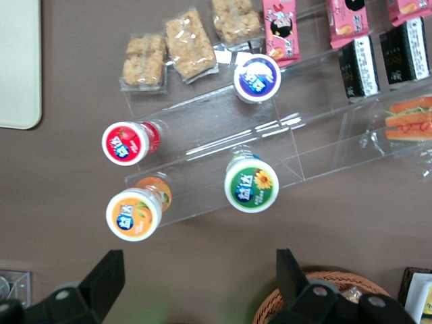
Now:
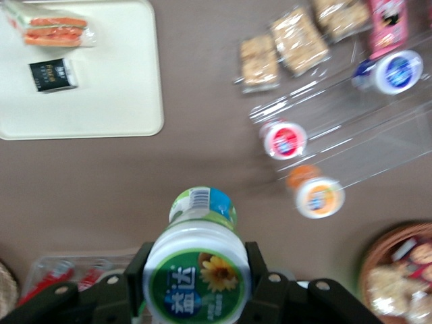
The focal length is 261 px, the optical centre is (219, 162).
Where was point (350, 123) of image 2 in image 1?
[250, 144]
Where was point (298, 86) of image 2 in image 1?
[194, 94]
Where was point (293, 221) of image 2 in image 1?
[181, 251]
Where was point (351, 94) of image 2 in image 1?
[251, 111]
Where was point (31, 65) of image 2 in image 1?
out of view
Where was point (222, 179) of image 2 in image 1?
[102, 190]
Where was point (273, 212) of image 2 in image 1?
[158, 237]
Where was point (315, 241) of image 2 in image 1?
[206, 279]
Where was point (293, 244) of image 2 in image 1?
[181, 280]
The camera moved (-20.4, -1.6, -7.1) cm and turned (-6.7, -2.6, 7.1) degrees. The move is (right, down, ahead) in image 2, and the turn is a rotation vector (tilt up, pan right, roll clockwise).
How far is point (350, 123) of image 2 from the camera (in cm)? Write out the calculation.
Same point in image 1: (250, 144)
Lens distortion: small
With the camera's turn undone = (250, 144) rotated by (6.7, 2.6, -7.1) degrees = (258, 108)
Disparity in x = 258 − 350 = -92 px
Pixels from centre = 258 − 219 = 39 px
Depth = (focal length × move right − pixels from centre × move ahead) / disparity = (261 × (-20.4) − 39 × (-7.1)) / (-92) = (-5324.4 − (-276.9)) / (-92) = -5047.5 / (-92) = 54.9 cm
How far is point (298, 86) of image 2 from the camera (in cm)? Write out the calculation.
Same point in image 1: (194, 94)
Lens distortion: small
With the camera's turn undone = (194, 94) rotated by (6.7, 2.6, -7.1) degrees = (195, 64)
Disparity in x = 195 − 298 = -103 px
Pixels from centre = 195 − 219 = -24 px
Depth = (focal length × move right − pixels from centre × move ahead) / disparity = (261 × (-20.4) − (-24) × (-7.1)) / (-103) = (-5324.4 − 170.4) / (-103) = -5494.8 / (-103) = 53.3 cm
